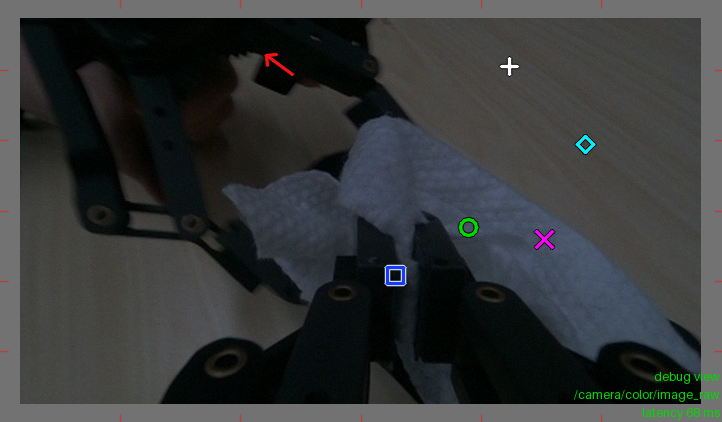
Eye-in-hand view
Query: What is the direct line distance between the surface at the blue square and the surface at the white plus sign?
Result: The distance is about 21.4 centimeters.
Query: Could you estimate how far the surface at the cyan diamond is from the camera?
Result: 19.0 centimeters from the camera.
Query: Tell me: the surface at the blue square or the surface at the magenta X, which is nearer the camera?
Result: The surface at the blue square, by the look of it.
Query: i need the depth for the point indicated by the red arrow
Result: Close to 12.5 centimeters.
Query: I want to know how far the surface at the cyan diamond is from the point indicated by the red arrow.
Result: My estimate is 17.1 centimeters.
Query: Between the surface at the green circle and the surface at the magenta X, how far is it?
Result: Straight line: 2.7 centimeters.
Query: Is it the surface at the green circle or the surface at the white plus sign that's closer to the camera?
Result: The surface at the green circle is nearer.
